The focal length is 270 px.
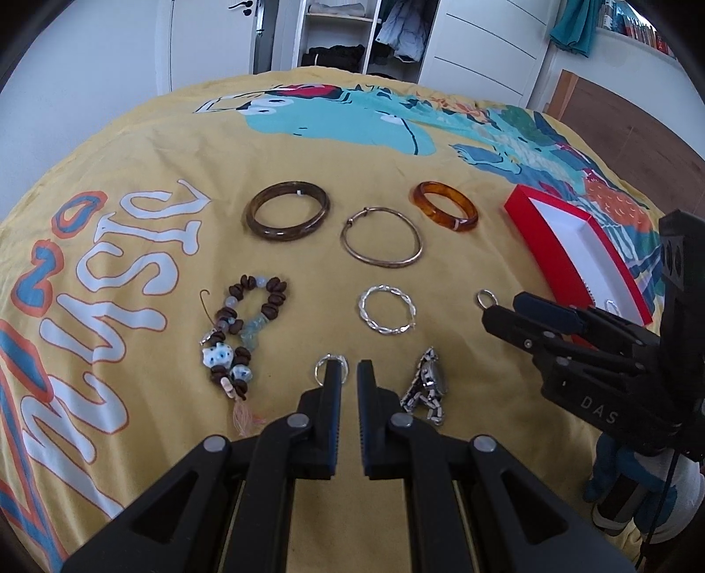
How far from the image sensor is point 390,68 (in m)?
1.332

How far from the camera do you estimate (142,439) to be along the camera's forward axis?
0.295 ft

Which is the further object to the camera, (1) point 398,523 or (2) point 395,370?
(2) point 395,370

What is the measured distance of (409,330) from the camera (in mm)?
169

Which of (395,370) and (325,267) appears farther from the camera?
(325,267)

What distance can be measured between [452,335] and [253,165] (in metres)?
0.257

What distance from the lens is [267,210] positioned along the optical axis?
22.1 cm

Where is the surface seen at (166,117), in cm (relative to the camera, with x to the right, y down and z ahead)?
(-36.7, -36.2, 36.1)

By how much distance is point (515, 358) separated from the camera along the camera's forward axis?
0.165 meters

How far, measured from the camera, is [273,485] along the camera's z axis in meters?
0.048

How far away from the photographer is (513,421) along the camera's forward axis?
135 mm

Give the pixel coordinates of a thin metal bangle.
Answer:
(381, 262)

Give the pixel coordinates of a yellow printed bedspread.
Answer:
[309,273]

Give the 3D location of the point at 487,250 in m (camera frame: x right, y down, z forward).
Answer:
(0.133, -0.045, 0.234)

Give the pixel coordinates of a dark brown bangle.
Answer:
[282, 232]

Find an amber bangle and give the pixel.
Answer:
[445,221]

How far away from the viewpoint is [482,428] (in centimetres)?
13.1

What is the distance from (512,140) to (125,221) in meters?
0.870

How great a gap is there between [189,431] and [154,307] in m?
0.083

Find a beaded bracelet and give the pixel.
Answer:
(240, 335)

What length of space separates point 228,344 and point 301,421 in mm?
87

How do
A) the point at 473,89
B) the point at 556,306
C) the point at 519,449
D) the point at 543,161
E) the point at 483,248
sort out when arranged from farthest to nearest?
1. the point at 473,89
2. the point at 543,161
3. the point at 483,248
4. the point at 556,306
5. the point at 519,449

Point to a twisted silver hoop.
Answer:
(388, 331)
